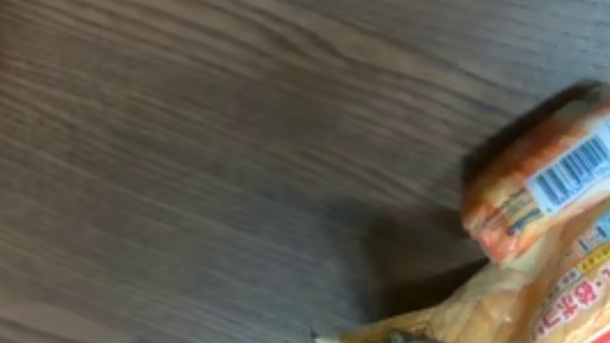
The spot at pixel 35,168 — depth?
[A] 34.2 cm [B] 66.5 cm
A

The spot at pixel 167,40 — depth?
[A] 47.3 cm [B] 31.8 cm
B

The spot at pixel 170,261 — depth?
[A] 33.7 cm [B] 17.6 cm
A

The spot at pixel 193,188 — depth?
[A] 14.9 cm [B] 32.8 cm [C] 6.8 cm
B

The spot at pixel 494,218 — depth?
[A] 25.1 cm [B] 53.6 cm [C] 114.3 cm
A

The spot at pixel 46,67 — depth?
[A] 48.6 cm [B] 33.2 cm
B

